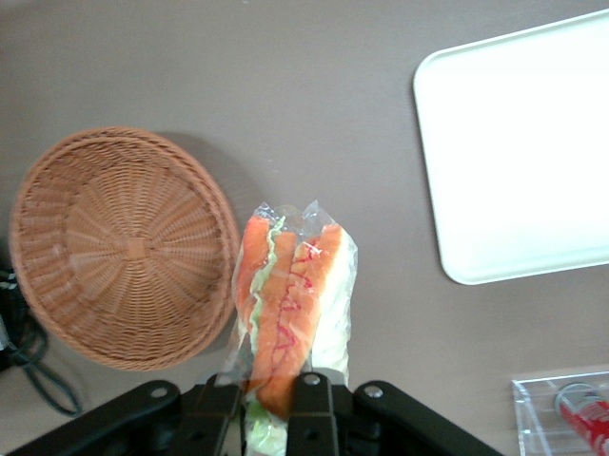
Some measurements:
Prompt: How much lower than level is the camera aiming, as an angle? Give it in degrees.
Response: 79°.

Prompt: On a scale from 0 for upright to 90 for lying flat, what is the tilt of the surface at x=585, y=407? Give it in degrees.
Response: 10°.

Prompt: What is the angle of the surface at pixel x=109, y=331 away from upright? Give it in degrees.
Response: 34°.

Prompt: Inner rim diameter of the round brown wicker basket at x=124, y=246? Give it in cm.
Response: 27 centimeters.

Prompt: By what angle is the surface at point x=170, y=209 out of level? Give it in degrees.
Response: 1°.

